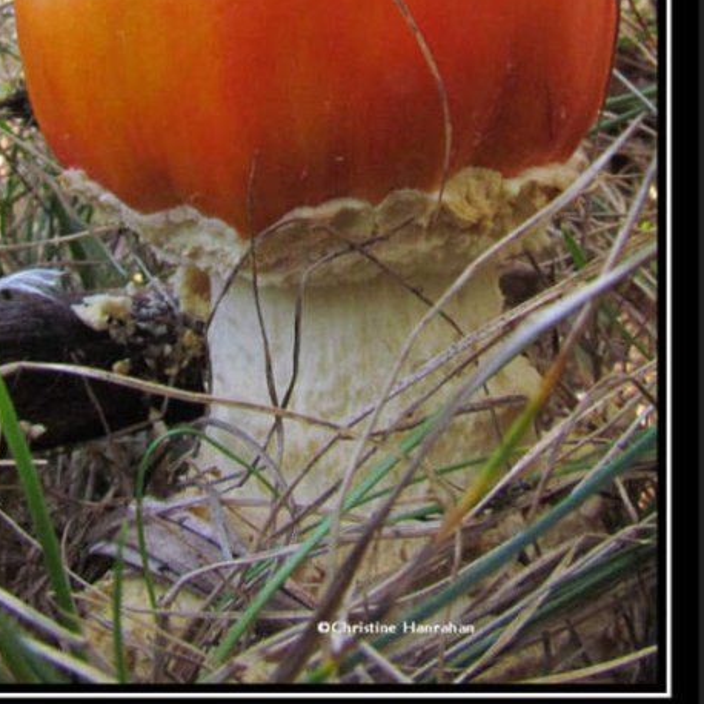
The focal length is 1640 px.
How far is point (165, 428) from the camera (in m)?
0.228
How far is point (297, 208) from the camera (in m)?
0.192
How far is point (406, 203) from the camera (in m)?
0.193
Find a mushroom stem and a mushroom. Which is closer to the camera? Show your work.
Mushroom stem: at (352, 381), depth ≈ 20.7 cm
Mushroom: at (323, 31), depth ≈ 18.4 cm
Comparison: 18.4 < 20.7
Answer: mushroom
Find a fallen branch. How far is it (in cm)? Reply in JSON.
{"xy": [17, 335], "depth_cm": 21.9}
